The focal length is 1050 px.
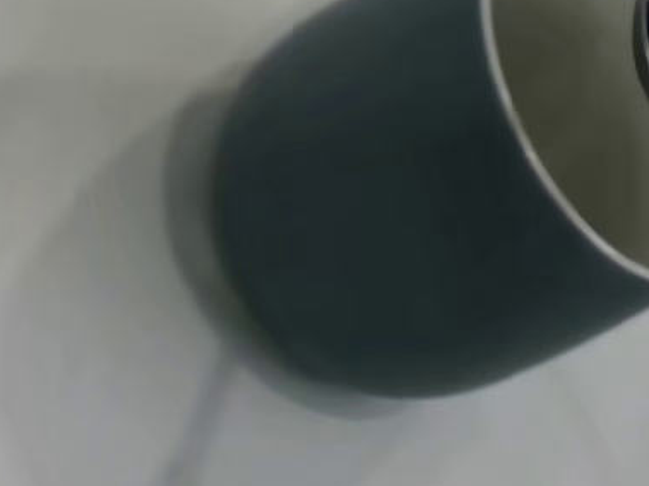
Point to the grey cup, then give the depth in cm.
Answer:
(387,216), 19.1 cm

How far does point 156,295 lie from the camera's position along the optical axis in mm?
226

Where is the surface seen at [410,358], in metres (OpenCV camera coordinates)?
(0.017, 0.024, 0.211)

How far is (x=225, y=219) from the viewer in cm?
23.0

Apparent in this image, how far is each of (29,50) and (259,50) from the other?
0.060m

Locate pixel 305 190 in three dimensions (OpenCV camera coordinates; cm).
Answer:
(-0.4, -1.0, 20.3)

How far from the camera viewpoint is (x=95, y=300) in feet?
0.713

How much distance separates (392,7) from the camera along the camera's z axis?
19.4cm

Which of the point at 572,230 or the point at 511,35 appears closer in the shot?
the point at 572,230

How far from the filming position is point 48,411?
204 mm

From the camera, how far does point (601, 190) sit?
0.228 metres

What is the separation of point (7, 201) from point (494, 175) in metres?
0.098

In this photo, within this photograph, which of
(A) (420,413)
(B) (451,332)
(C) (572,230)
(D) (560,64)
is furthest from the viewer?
(A) (420,413)

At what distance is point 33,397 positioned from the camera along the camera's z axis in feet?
0.666

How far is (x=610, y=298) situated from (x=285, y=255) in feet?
0.214

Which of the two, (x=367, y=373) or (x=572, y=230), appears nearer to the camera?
(x=572, y=230)

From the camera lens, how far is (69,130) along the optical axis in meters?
0.227
